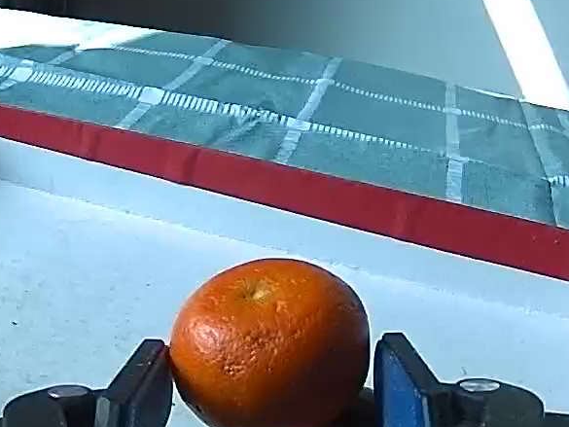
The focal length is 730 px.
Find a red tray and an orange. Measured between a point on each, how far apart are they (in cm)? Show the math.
Red tray: at (270, 183), depth ≈ 28.0 cm
Orange: at (270, 346), depth ≈ 11.9 cm
Difference across the image ≈ 2.7 cm
Depth difference = 28.0 − 11.9 = 16.1 cm
Total distance = √(difference across the image² + depth difference²) = √(2.7² + 16.1²) = 16.3 cm
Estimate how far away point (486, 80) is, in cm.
100.4
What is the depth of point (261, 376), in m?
0.118
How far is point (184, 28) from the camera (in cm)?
120.8
